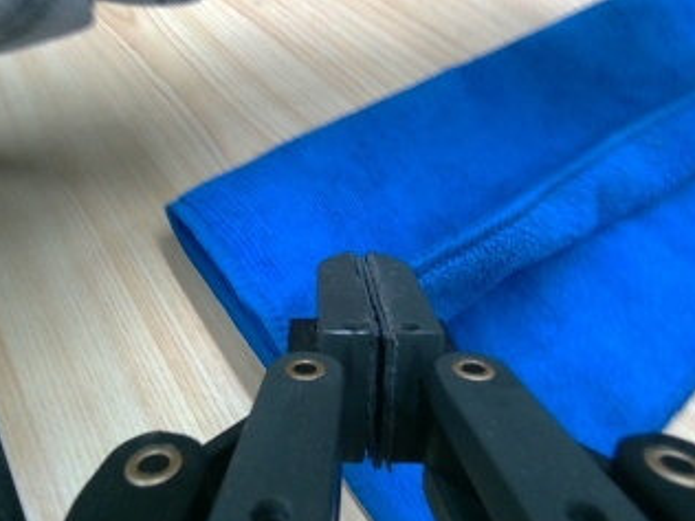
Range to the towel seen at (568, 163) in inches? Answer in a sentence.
The distance from the camera to the towel seen at (568, 163) is 7.8 inches.

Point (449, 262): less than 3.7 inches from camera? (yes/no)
no

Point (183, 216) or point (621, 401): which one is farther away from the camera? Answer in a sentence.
As for point (183, 216) and point (621, 401), the farther away is point (183, 216).

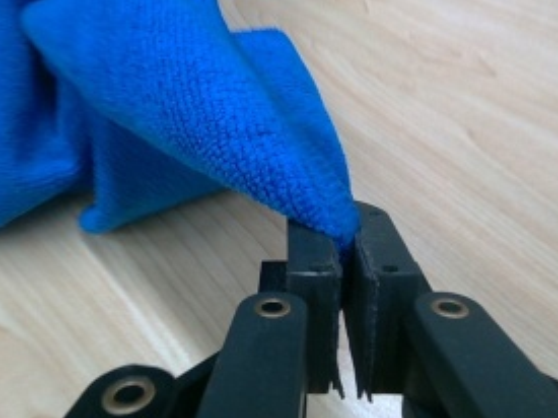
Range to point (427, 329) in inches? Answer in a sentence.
The distance from the camera to point (427, 329) is 2.5 inches.

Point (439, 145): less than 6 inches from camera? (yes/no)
no

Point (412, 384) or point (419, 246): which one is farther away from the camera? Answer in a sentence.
As for point (412, 384) and point (419, 246), the farther away is point (419, 246).

